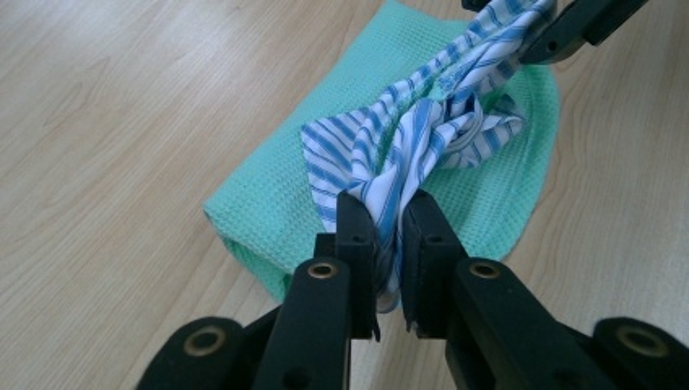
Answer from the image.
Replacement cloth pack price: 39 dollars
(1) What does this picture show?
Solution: A black gripper is holding a blue-and-white striped cloth above a green textured cloth on a wood-grain surface.
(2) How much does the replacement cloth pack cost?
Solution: The replacement cloth pack costs 39 dollars.
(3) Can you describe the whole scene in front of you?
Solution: My black gripper is pinching a bunched-up striped cloth, and another black gripper-like part is at the other end of it near the top right. Beneath it, a mint green cloth with a textured weave lies on a light wood-grain surface.
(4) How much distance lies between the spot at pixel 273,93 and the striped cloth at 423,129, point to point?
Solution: 13.8 cm.
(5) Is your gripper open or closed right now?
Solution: It is closed on a piece of fabric.
